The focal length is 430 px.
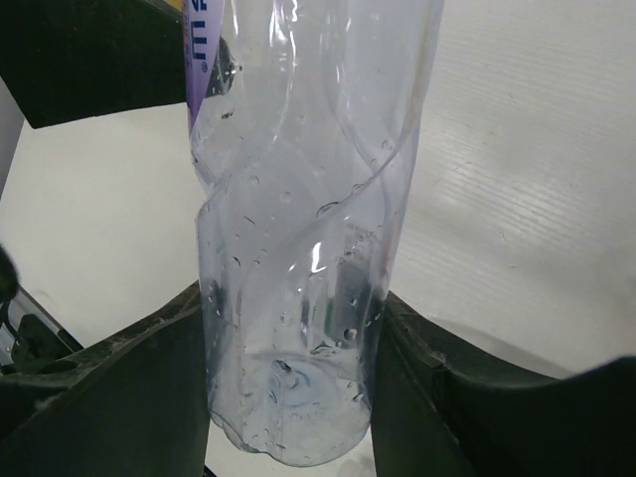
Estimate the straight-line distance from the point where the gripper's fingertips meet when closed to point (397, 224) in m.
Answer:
0.201

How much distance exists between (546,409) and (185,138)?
0.439 metres

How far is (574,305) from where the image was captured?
0.940 ft

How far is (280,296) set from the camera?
10.7cm

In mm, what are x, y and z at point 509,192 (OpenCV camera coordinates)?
(133, -32, 305)

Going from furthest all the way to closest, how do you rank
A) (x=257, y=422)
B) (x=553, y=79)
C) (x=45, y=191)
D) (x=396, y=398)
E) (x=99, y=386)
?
(x=45, y=191)
(x=553, y=79)
(x=257, y=422)
(x=396, y=398)
(x=99, y=386)

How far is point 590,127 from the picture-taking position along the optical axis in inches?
11.21

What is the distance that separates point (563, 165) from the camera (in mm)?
291

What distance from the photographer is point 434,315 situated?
325 millimetres

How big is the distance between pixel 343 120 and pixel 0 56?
10.4 centimetres

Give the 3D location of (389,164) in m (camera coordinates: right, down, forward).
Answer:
(0.018, -0.019, 0.108)

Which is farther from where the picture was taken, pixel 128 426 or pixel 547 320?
pixel 547 320

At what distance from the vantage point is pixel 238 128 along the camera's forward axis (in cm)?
9.9

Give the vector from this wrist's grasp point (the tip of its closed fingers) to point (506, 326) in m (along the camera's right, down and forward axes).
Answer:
(0.140, 0.044, 0.155)

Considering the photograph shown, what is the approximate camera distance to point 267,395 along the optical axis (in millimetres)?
111

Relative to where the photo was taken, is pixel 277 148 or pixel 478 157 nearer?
pixel 277 148

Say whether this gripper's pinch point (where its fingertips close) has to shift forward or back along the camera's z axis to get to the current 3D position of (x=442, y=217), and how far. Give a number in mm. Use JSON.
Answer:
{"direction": "forward", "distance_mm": 175}

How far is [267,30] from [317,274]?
57mm

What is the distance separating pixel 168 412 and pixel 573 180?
0.296 meters

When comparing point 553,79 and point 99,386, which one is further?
point 553,79

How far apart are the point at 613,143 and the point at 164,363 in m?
0.307

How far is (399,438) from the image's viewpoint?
88 millimetres

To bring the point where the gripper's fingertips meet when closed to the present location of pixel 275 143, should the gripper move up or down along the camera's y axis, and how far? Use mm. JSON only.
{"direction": "up", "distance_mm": 40}

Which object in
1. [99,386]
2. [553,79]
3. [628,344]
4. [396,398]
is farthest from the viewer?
[553,79]

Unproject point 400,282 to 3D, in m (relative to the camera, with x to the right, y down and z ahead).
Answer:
(0.064, 0.034, 0.337)

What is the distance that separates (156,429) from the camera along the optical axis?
0.234ft
